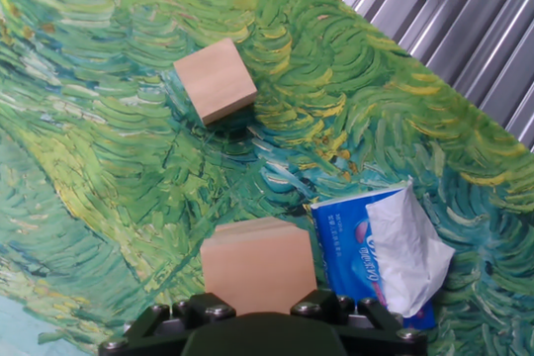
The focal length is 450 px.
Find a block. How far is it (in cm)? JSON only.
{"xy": [212, 70], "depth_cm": 42.6}
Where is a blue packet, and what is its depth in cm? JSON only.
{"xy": [339, 214], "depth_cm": 44.2}
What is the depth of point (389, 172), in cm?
49.5
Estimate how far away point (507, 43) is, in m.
0.523
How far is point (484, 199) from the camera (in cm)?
50.5
